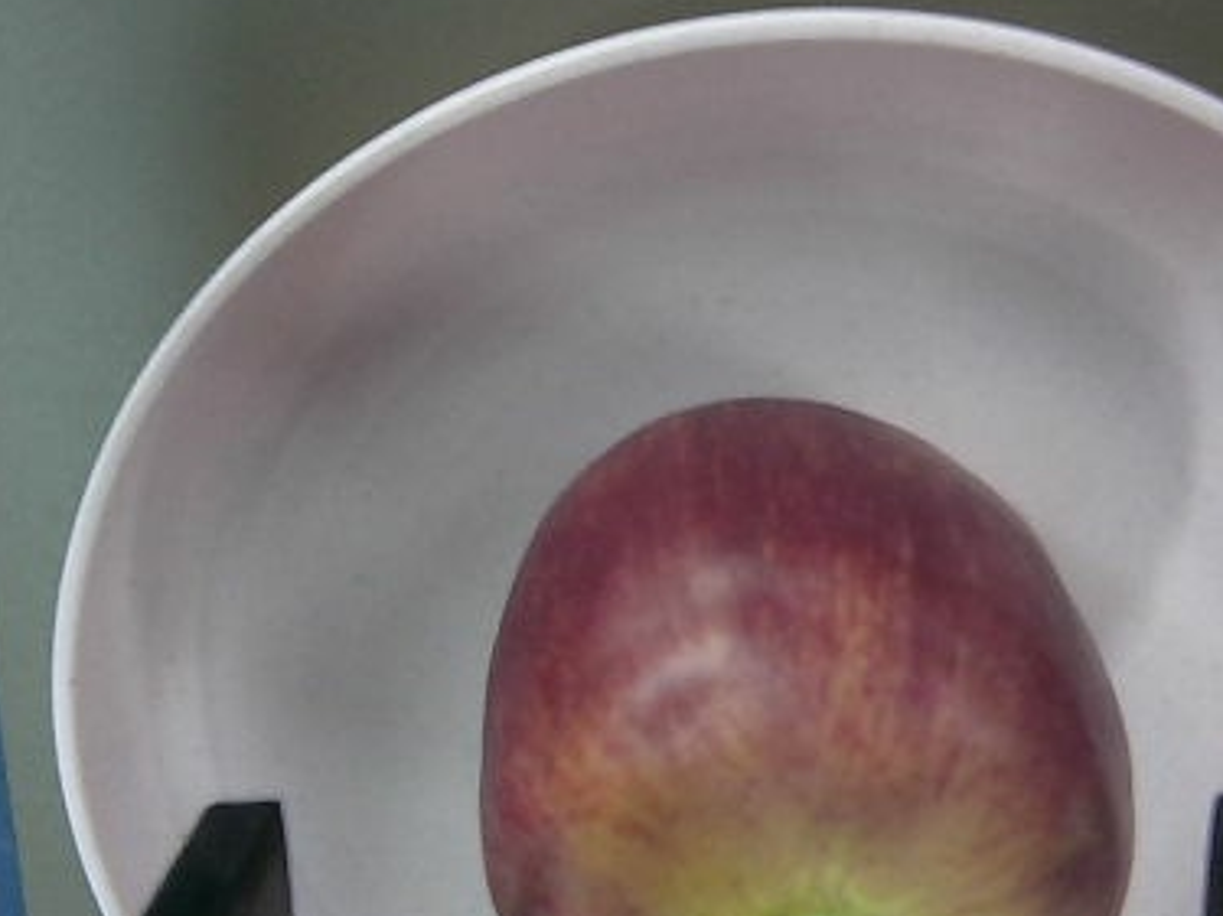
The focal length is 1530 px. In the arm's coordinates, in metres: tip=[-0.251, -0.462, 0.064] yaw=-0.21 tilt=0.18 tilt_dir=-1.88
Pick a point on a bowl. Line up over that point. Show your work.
Bowl: pixel (993, 239)
Where the gripper would land: (743, 834)
Offset right in the image ≈ 0.032 m
Offset up in the image ≈ 0.050 m
Image right, in the arm's axes = (cos(yaw), sin(yaw)) = (cos(-0.21), sin(-0.21)) = (0.978, -0.208)
Image up, in the arm's axes = (-sin(yaw), cos(yaw)) = (0.208, 0.978)
Move = offset right * image right + offset up * image up = 0.032 * (0.978, -0.208) + 0.050 * (0.208, 0.978) = (0.042, 0.042) m
Goal = tip + move = (-0.251, -0.462) + (0.042, 0.042) = (-0.209, -0.420) m
Length of the move = sqrt(0.042^2 + 0.042^2) = 0.059 m
Lined up to begin with (within 0.02 m)? 0.059 >= 0.02, so no
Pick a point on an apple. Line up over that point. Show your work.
Apple: pixel (807, 748)
Where the gripper would land: (743, 834)
Offset right in the image ≈ 0.006 m
Offset up in the image ≈ 0.018 m
Image right, in the arm's axes = (cos(yaw), sin(yaw)) = (cos(-0.21), sin(-0.21)) = (0.978, -0.208)
Image up, in the arm's axes = (-sin(yaw), cos(yaw)) = (0.208, 0.978)
Move = offset right * image right + offset up * image up = 0.006 * (0.978, -0.208) + 0.018 * (0.208, 0.978) = (0.010, 0.016) m
Goal = tip + move = (-0.251, -0.462) + (0.010, 0.016) = (-0.241, -0.446) m
Length of the move = sqrt(0.010^2 + 0.016^2) = 0.019 m
Lined up to begin with (within 0.02 m)? 0.019 < 0.02, so yes
